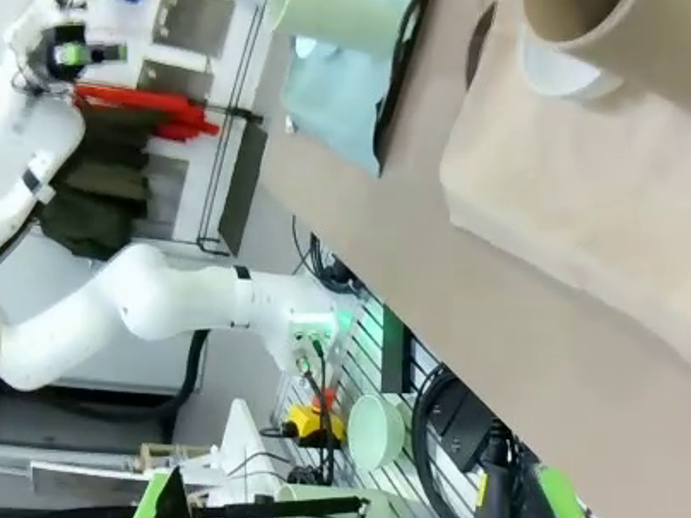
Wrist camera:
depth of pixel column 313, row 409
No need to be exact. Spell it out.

one hundred five centimetres

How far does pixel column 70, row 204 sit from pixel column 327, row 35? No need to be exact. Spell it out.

three hundred fifty-six centimetres

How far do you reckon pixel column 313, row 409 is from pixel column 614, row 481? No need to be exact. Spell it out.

seventy-one centimetres

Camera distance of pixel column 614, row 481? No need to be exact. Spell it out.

thirty-nine centimetres

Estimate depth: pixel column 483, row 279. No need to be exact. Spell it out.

fifty-six centimetres

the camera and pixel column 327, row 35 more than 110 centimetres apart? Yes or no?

no

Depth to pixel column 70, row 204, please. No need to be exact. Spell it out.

three hundred eighty-one centimetres

